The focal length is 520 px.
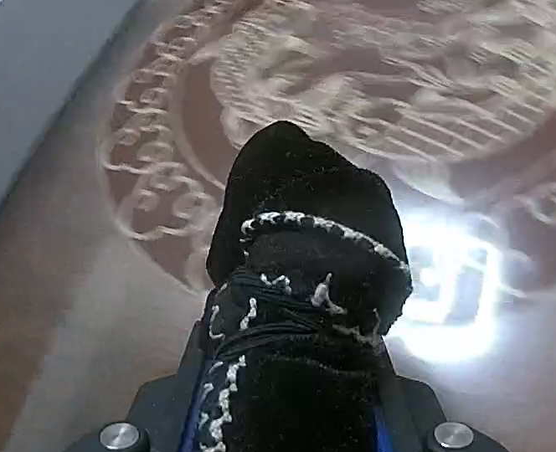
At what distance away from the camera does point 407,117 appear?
0.223m

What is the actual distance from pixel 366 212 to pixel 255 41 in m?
0.225

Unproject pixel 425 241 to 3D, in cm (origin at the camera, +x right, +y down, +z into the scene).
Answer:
(5.5, 0.6, 18.7)

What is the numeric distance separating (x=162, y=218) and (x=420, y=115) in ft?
0.427

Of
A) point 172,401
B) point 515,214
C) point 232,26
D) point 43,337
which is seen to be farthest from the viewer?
point 232,26

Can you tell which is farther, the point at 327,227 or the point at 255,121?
the point at 255,121

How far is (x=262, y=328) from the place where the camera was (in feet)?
0.306

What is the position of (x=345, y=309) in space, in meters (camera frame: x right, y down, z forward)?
(0.013, 0.016, 0.097)

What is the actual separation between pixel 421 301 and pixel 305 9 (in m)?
0.208

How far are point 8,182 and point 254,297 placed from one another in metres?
0.280

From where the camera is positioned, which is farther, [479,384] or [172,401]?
[479,384]

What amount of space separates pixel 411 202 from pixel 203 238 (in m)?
0.091

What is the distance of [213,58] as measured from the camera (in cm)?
30.8

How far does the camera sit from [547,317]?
0.153 metres

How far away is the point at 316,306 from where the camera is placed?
0.096 meters

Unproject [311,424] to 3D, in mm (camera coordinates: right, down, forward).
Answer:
(5, 33, 82)

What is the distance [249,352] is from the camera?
88 mm

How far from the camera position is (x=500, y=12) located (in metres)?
0.239

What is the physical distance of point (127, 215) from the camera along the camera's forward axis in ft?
0.842

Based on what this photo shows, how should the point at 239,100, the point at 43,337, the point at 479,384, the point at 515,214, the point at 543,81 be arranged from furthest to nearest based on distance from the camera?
the point at 239,100 → the point at 43,337 → the point at 543,81 → the point at 515,214 → the point at 479,384

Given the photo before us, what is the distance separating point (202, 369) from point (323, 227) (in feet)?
0.120

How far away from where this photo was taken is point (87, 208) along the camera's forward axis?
273 millimetres

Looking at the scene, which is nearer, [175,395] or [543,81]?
[175,395]
